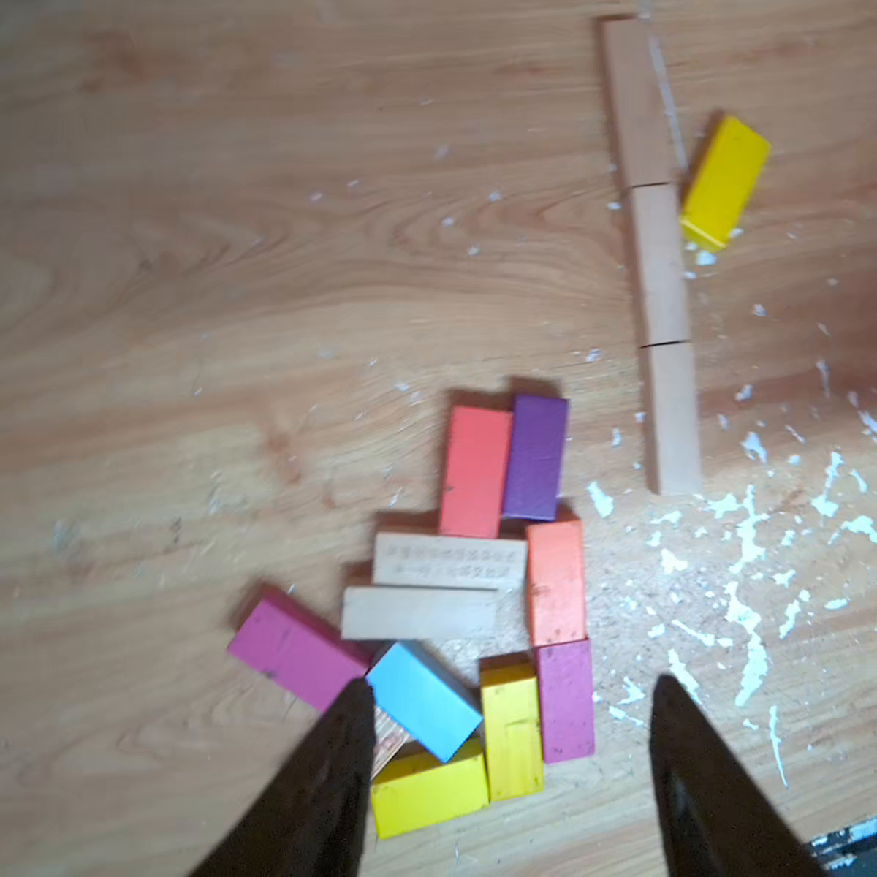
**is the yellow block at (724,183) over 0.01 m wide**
Yes.

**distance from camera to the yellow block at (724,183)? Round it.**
26 cm.

